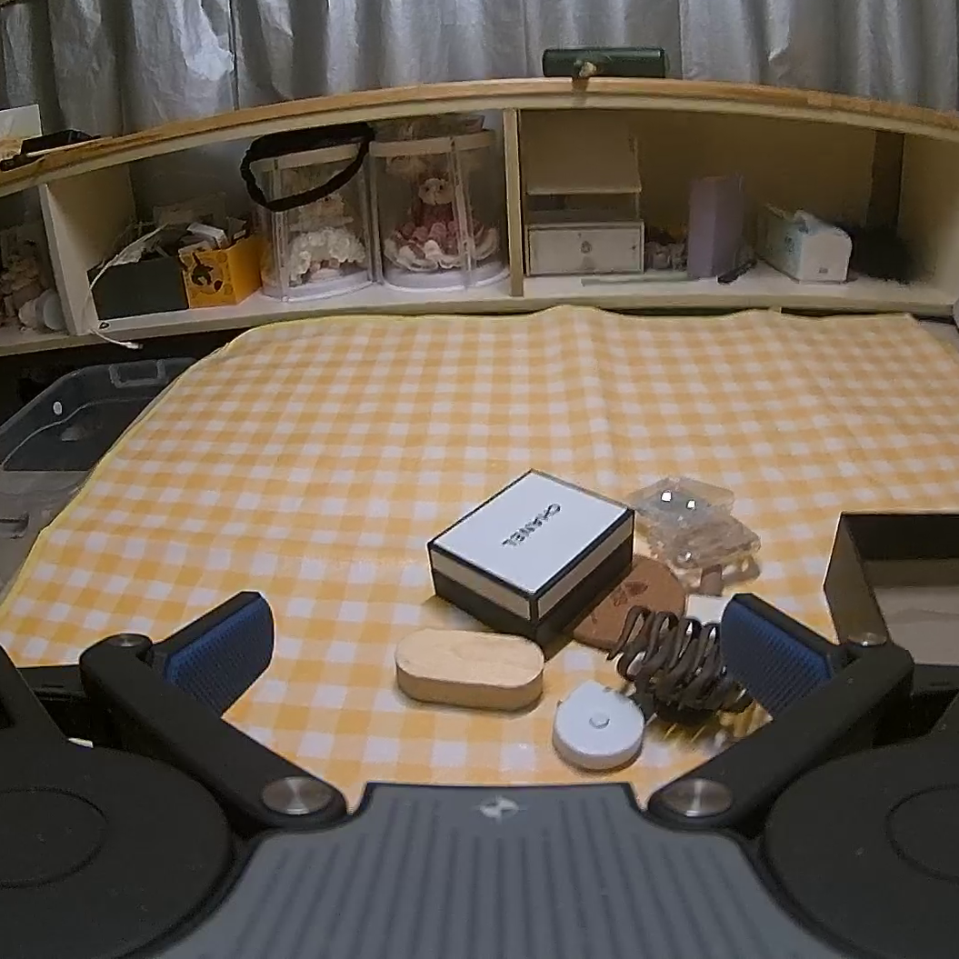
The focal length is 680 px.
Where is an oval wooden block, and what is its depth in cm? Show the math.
Pixel: (468, 669)
Opposite edges: (395, 663), (543, 677)
Span in the image = sqrt((543 - 395)**2 + (677 - 663)**2) = 149 px
True span ~ 9.1 cm
Depth = focal length * true span / span in the image = 680 * 9.1 / 149 = 41.5 cm
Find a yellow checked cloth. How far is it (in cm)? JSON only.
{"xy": [406, 414], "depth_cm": 68.9}
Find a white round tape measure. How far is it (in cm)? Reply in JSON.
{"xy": [598, 726], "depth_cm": 36.0}
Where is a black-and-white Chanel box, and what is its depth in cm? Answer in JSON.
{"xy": [530, 558], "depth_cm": 44.0}
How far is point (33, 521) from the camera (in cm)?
63.1
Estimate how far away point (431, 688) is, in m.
0.39
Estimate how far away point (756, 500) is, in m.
0.56
